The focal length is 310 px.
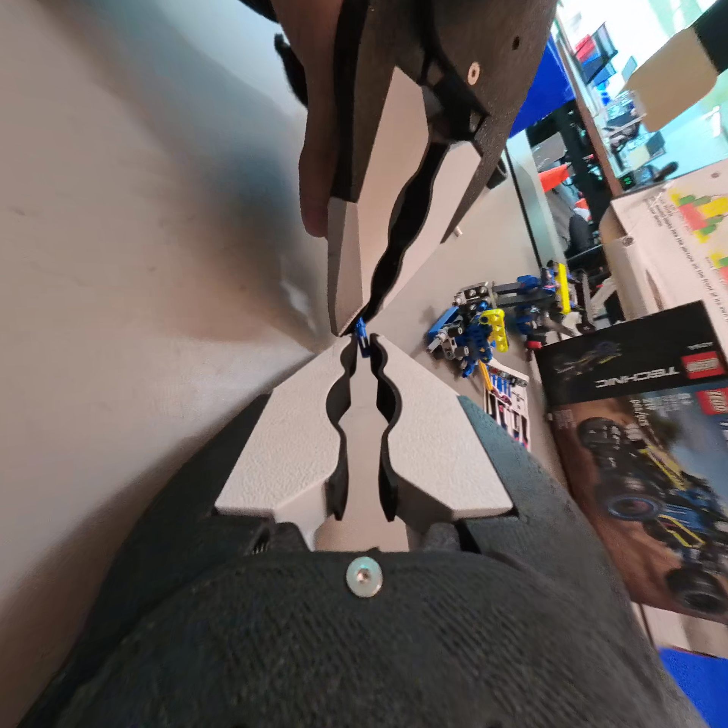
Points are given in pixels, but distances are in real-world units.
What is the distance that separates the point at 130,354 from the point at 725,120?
23.739ft

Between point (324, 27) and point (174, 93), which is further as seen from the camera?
point (174, 93)

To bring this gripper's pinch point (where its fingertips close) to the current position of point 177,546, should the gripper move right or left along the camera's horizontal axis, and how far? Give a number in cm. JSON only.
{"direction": "left", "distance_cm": 3.5}

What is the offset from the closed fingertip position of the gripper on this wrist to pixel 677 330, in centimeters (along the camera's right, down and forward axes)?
(27.2, -1.4, 11.3)

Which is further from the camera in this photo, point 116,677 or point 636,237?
point 636,237

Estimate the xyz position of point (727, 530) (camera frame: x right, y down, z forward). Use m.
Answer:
(0.288, 0.132, 0.243)

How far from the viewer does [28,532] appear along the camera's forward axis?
85 mm

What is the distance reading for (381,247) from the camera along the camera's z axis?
5.14 inches

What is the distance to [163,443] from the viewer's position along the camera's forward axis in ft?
0.363

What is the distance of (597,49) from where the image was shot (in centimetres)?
313.1

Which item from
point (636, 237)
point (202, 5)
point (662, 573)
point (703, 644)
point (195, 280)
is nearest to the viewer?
point (195, 280)

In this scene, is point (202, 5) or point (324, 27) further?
point (202, 5)

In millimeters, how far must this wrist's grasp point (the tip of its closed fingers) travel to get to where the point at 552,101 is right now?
606

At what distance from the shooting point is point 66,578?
0.087 meters

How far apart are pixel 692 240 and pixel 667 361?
0.193m

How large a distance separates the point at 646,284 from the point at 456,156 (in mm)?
350

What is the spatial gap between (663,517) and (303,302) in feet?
1.171

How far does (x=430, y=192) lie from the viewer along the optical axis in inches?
5.19

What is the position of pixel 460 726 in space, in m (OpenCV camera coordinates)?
(0.012, 0.044, 0.037)

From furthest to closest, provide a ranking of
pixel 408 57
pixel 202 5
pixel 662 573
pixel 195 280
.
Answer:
pixel 662 573, pixel 202 5, pixel 195 280, pixel 408 57

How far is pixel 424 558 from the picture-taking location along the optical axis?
0.052 metres

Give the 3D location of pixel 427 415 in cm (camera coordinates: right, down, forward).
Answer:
(1.8, 1.5, 8.7)

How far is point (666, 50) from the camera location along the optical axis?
52.68 inches

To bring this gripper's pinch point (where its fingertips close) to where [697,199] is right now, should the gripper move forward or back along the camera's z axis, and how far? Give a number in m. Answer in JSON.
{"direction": "forward", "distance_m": 0.202}

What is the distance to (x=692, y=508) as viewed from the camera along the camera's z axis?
10.09 inches

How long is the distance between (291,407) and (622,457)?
34.2cm

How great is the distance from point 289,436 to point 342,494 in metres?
0.020
